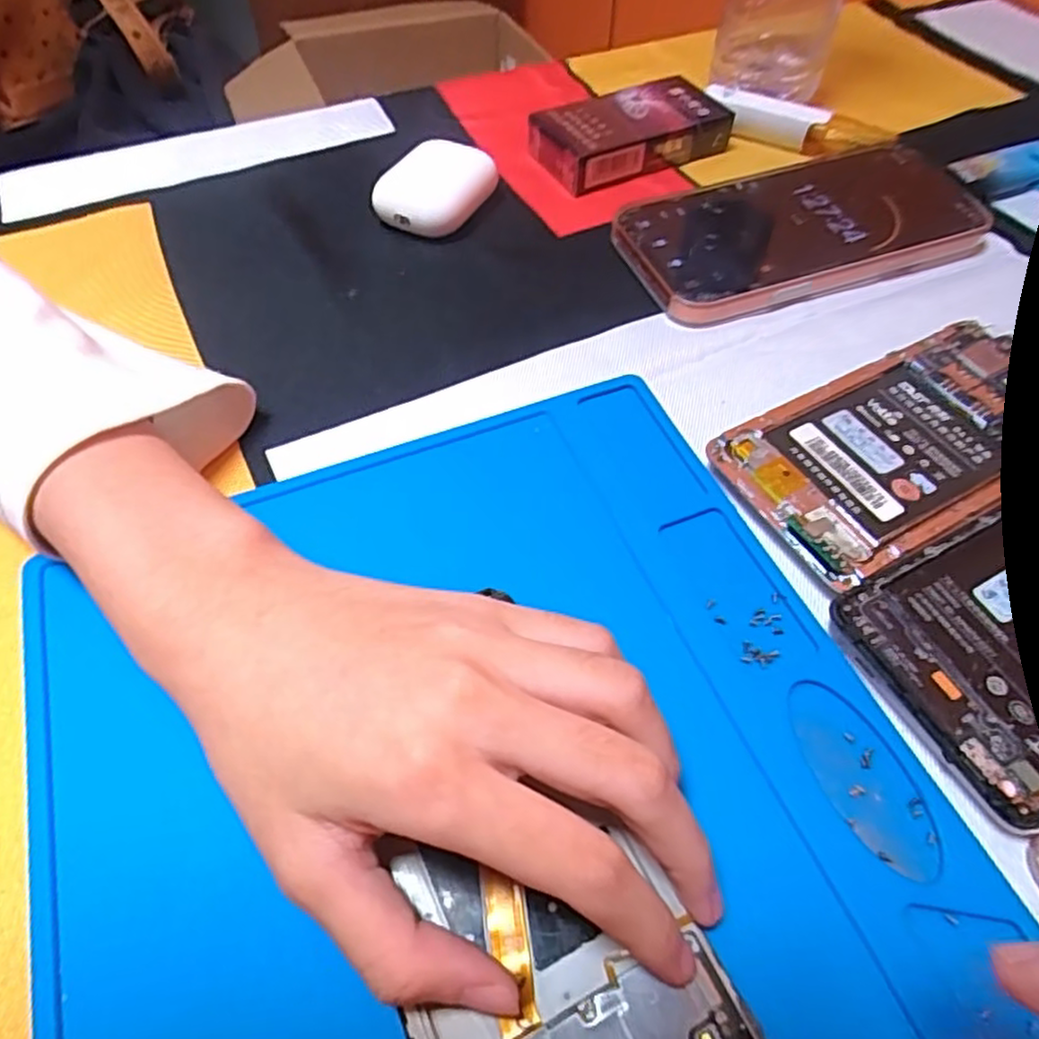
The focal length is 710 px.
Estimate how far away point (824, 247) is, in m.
0.331
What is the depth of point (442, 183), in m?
0.337
